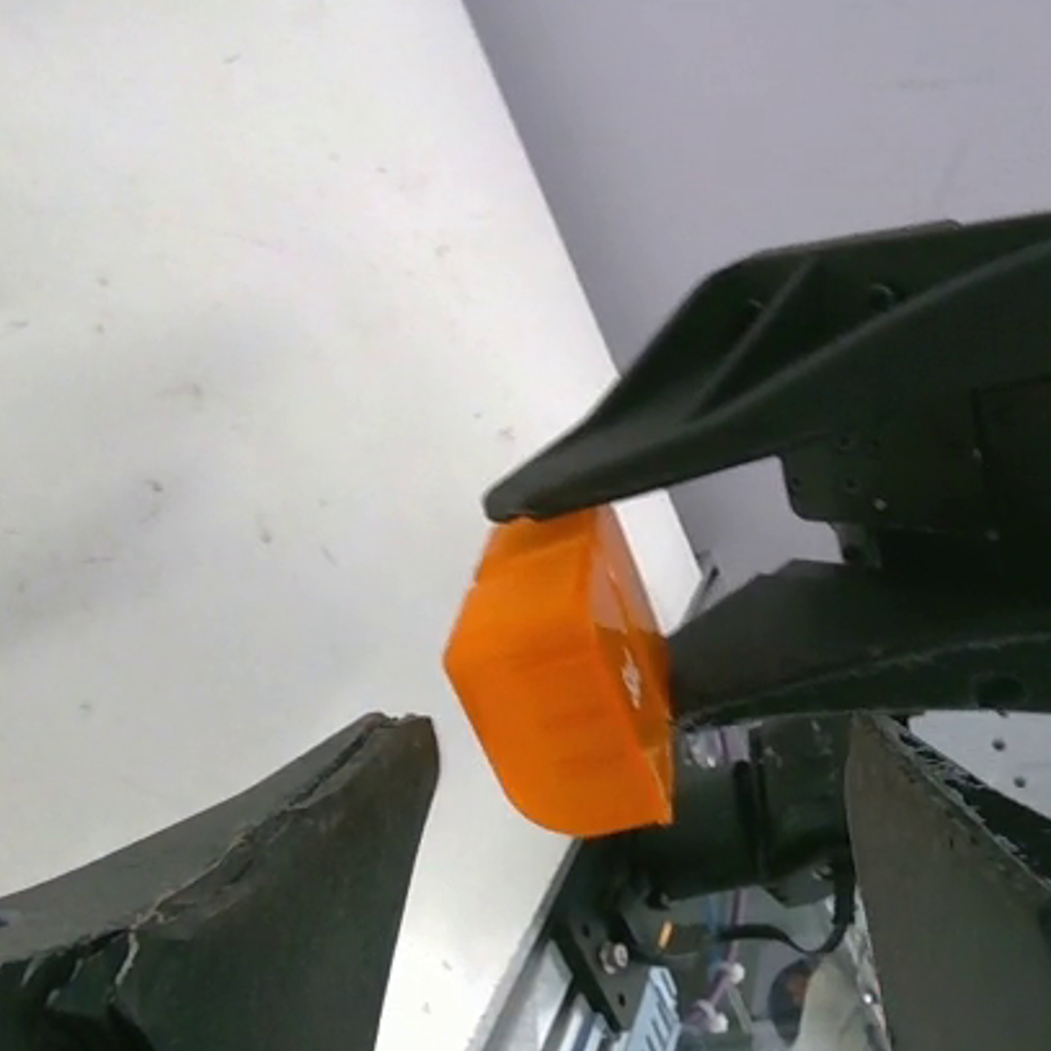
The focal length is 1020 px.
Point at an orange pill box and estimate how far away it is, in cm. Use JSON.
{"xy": [556, 659], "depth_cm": 13.9}
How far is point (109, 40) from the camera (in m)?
0.33
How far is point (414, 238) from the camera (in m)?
0.48
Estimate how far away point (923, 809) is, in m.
0.11
